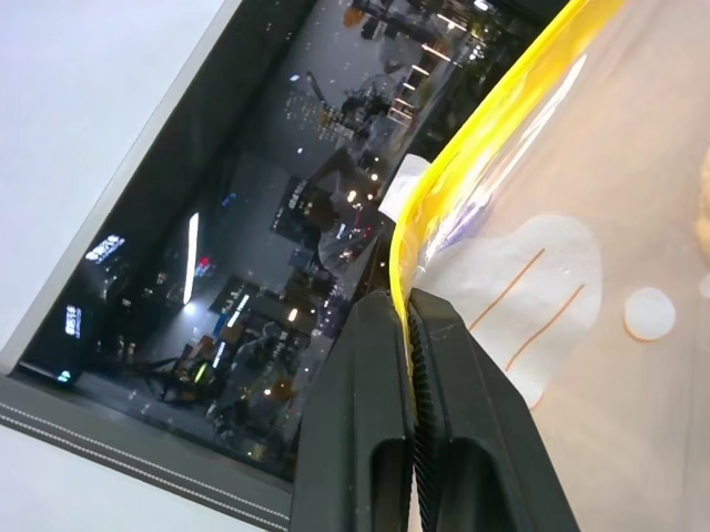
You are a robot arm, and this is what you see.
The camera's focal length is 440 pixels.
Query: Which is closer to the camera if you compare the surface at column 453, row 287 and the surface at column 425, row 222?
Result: surface at column 425, row 222
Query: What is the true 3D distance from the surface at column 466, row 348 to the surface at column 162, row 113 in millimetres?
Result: 739
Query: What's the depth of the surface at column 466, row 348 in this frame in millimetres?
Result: 73
